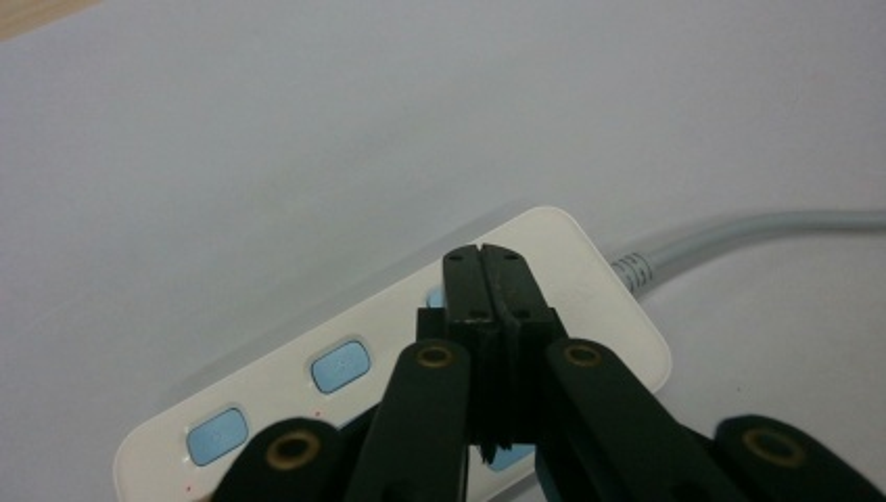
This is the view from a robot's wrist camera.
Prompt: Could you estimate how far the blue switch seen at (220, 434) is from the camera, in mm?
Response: Estimated at 137mm.

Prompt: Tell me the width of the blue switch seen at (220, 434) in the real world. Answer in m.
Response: I'd estimate 0.012m.

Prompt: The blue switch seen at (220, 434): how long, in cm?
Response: Probably 1.8cm.

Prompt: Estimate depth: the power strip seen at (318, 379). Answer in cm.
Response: 14.2cm, roughly.

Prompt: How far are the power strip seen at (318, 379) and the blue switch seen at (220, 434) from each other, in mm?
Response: Estimated: 33mm.

